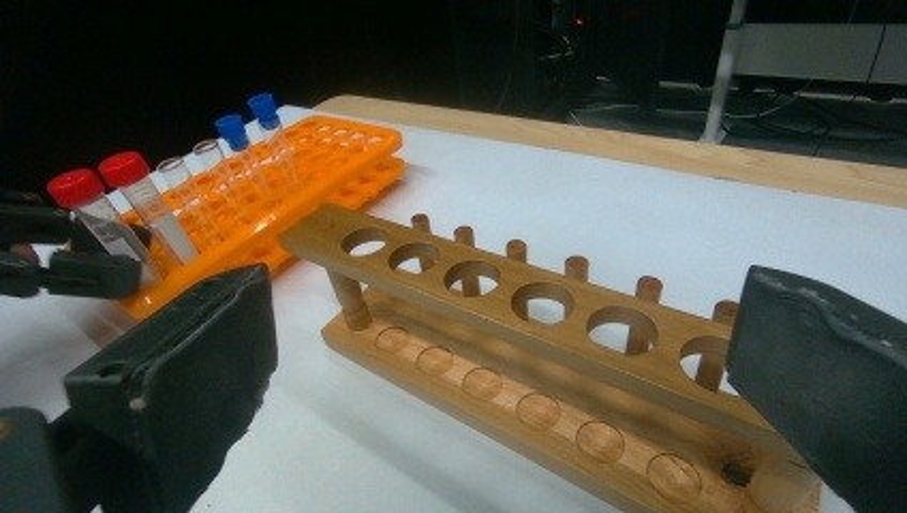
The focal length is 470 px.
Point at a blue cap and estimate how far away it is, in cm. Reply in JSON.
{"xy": [232, 127], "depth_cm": 29.2}
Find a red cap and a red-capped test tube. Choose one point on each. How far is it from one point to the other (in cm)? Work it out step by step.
Red cap: at (78, 187), depth ≈ 23.1 cm
Red-capped test tube: at (125, 167), depth ≈ 24.4 cm
Difference in the image plane ≈ 1.9 cm
Depth difference = 24.4 - 23.1 = 1.3 cm
Straight-line distance = √(difference in the image plane² + depth difference²) = √(1.9² + 1.3²) = 2.3 cm
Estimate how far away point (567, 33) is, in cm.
189.6
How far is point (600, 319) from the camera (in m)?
0.17
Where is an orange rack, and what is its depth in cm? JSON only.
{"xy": [347, 165], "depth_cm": 37.1}
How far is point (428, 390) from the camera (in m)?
0.23
